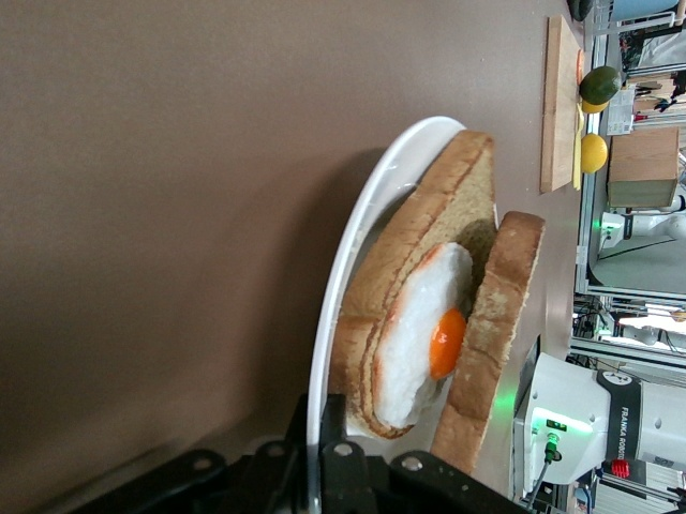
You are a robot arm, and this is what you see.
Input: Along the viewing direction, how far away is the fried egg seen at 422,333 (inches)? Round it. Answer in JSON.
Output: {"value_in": 7}
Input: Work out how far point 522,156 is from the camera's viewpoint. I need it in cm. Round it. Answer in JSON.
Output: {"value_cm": 49}
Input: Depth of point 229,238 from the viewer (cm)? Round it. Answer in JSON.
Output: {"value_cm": 13}
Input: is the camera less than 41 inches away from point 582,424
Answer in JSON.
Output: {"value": true}
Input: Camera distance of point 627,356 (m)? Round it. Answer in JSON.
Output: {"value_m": 1.14}
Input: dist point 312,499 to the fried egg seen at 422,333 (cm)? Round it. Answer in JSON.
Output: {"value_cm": 8}
